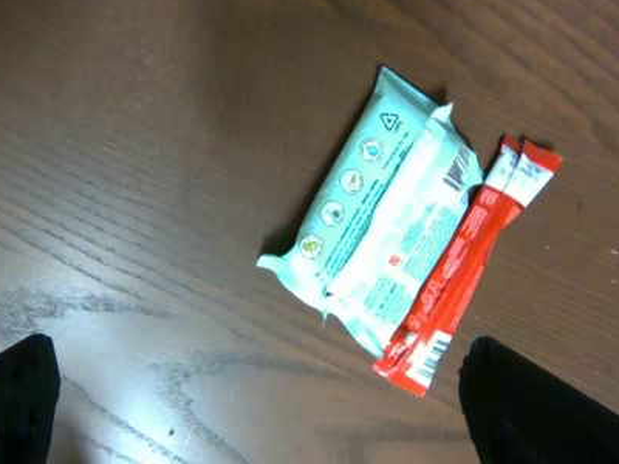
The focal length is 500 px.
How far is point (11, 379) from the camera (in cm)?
8.0
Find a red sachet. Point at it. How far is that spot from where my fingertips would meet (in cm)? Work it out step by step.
Where the fingertips would meet: pixel (250, 364), depth ≈ 9.5 cm
Red sachet: pixel (460, 271), depth ≈ 27.2 cm
Forward = object depth − fingertip depth = 27.2 − 9.5 = 17.7 cm
Right of the fingertips ≈ 11.2 cm
Down from the fingertips ≈ 1.2 cm
Distance = √(forward² + right² + down²) = √(17.7² + 11.2² + 1.2²) = 21.0 cm
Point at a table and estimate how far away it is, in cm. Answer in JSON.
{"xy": [65, 139], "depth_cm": 25.5}
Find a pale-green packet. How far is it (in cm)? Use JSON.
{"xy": [383, 209], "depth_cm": 25.3}
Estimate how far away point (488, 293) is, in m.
0.29
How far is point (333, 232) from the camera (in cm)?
25.1
